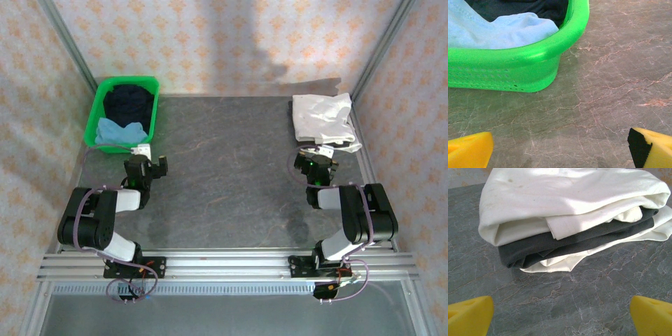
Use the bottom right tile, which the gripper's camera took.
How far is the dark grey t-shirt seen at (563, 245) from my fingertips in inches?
2.9
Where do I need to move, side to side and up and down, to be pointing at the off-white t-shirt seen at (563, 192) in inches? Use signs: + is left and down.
-0.1, -2.5
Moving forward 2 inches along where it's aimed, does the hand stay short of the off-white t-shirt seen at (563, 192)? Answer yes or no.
Yes.
